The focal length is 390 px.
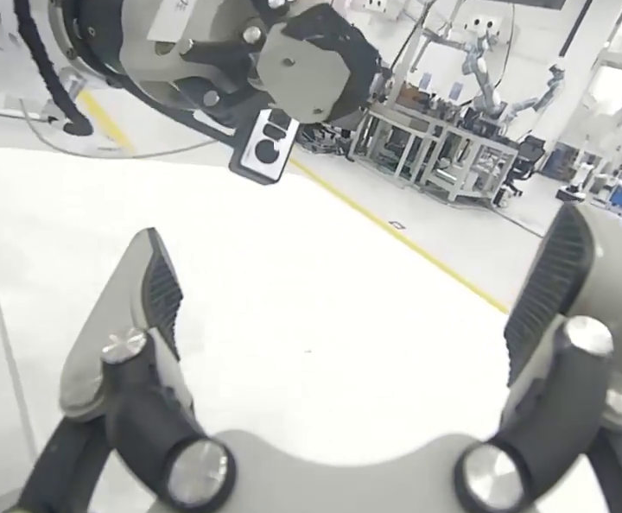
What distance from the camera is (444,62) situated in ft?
15.33

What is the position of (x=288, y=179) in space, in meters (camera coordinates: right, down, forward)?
(-0.047, -0.182, 0.872)

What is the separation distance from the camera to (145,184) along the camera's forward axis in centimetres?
60.5

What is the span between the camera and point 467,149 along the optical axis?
408.1 centimetres

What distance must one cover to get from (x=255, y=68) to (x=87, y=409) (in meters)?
0.14

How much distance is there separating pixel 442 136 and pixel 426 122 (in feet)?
0.90

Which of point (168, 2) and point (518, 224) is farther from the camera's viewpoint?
point (518, 224)

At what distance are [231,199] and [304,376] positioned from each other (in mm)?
385

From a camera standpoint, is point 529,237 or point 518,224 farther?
point 518,224

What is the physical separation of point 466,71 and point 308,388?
3812mm

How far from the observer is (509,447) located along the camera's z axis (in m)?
0.06

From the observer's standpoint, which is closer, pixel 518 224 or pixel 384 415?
pixel 384 415

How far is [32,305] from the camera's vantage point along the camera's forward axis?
345mm

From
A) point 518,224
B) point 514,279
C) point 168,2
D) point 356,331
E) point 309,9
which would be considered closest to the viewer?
point 309,9

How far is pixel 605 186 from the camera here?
18.620ft

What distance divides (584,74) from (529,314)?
7.25 meters

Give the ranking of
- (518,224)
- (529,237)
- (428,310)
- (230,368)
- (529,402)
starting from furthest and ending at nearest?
(518,224) → (529,237) → (428,310) → (230,368) → (529,402)

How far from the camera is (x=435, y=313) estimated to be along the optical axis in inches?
21.86

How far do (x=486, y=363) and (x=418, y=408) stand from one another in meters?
0.15

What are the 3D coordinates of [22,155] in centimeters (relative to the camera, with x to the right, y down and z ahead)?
(-39.3, -14.6, 55.8)

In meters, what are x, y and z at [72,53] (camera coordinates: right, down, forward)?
(-0.125, -0.109, 0.204)

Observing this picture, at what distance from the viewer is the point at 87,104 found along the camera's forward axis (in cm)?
291.0

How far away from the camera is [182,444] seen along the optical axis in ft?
0.23
